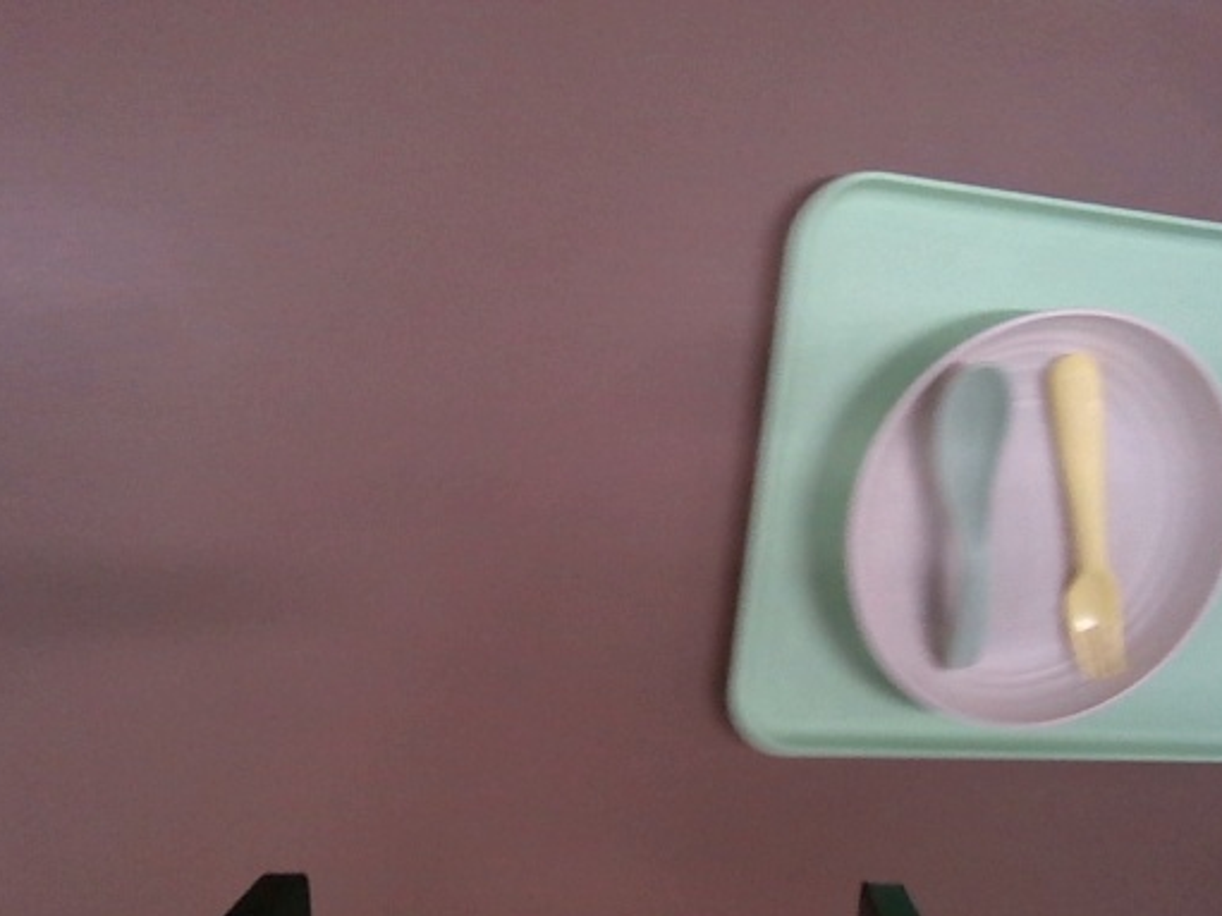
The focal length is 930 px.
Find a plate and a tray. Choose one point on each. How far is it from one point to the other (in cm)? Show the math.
Plate: pixel (1170, 429), depth ≈ 44.6 cm
Tray: pixel (905, 264), depth ≈ 40.3 cm
Offset across the image ≈ 15.5 cm
Depth offset = 44.6 − 40.3 = 4.3 cm
Total distance = √(offset across the image² + depth offset²) = √(15.5² + 4.3²) = 16.1 cm
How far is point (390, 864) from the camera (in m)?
0.436
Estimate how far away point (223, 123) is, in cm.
34.6
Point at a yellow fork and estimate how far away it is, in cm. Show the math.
Pixel: (1091, 608)
Edge pixels: (1070, 355), (1098, 675)
Span in pixels = √((1098 − 1070)² + (675 − 355)²) = 321 px
Actual span ≈ 15.8 cm
Distance from the camera = focal length × actual span ÷ span in pixels = 930 × 15.8 ÷ 321 = 45.8 cm
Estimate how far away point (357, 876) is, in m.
0.435
